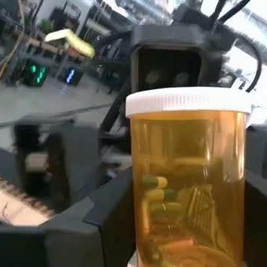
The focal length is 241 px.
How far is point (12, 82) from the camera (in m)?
3.930
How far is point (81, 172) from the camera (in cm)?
12.3
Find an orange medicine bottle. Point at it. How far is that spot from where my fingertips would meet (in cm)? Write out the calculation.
Where the fingertips would meet: at (185, 177), depth ≈ 11.0 cm
Orange medicine bottle: at (188, 178), depth ≈ 7.7 cm
Forward = object depth - fingertip depth = 7.7 - 11.0 = -3.3 cm
Right of the fingertips ≈ -0.2 cm
Down from the fingertips ≈ -0.5 cm
Total distance = sqrt(forward^2 + right^2 + down^2) = sqrt((-3.3)^2 + (-0.2)^2 + (-0.5)^2) = 3.3 cm
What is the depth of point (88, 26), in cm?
487.0
